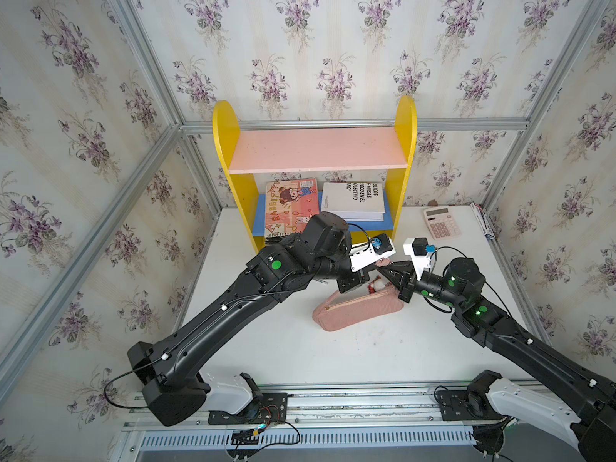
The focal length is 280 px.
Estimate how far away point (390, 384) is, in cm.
81.3
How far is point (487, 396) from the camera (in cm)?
63.4
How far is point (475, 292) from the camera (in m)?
0.552
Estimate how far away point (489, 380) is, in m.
0.657
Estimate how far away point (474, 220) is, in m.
1.187
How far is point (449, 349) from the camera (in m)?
0.854
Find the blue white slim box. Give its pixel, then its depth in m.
(482, 217), 1.200 m
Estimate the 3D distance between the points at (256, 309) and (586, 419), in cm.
52.6
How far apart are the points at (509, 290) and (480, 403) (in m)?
0.468
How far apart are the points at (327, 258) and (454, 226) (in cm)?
79.8
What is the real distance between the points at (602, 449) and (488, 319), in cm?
22.5
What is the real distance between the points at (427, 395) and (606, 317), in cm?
51.3
